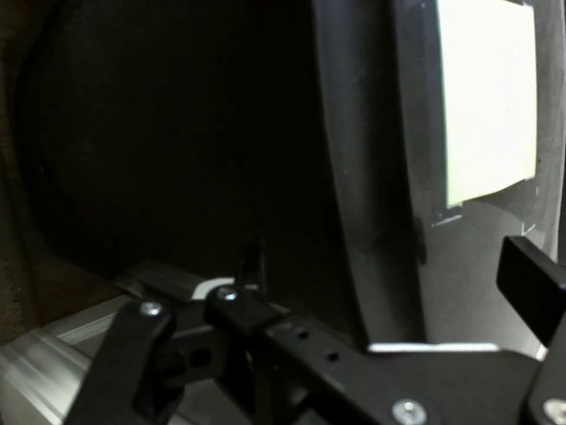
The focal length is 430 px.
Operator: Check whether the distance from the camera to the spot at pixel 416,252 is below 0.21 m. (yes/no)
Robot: yes
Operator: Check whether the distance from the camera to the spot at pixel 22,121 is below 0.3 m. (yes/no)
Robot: no
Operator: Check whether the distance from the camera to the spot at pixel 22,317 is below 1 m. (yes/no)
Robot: yes
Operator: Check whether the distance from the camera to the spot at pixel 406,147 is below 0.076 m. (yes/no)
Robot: no
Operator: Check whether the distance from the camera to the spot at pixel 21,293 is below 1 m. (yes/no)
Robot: yes
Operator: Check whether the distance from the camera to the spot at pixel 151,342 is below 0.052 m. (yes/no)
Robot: no
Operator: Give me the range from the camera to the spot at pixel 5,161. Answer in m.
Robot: 0.567 m
